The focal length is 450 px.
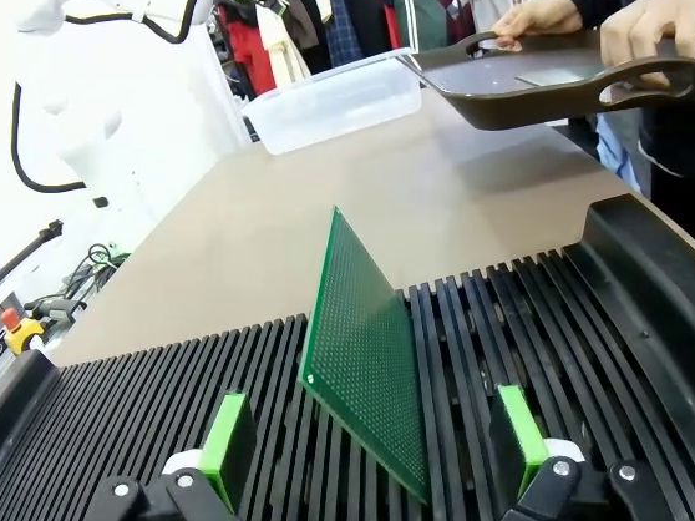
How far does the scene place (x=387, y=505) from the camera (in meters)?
0.147

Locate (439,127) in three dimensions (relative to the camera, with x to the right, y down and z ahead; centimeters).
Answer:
(13.6, -20.0, 64.5)

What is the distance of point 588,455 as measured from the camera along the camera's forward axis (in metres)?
0.134

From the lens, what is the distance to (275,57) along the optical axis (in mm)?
1869

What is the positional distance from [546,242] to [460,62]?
0.375 metres

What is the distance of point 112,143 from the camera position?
2.929ft

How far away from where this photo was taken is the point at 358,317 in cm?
17.7

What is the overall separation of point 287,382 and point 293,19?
1.922m

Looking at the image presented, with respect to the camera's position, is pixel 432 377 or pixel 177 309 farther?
pixel 177 309

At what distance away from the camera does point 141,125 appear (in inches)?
73.86

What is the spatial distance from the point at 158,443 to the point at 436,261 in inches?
8.61

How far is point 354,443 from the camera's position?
0.176 meters

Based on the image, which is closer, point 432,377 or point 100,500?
point 100,500

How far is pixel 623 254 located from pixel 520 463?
145mm

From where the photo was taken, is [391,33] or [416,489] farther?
[391,33]

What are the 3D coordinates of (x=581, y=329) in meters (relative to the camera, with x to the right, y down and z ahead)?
(0.109, 0.032, 0.188)

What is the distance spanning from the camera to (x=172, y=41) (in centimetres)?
86.2

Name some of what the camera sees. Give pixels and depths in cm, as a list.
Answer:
- rack [539, 325]: 20.7 cm
- PCB [365, 352]: 16.5 cm
